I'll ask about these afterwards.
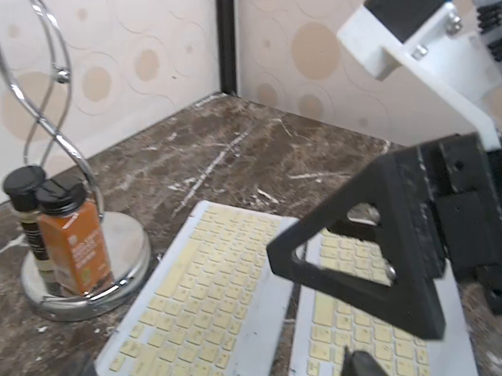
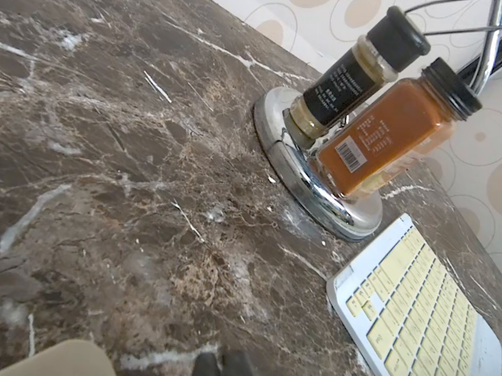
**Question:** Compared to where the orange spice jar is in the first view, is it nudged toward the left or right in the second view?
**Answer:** right

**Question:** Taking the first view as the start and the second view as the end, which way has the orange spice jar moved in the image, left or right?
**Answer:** right

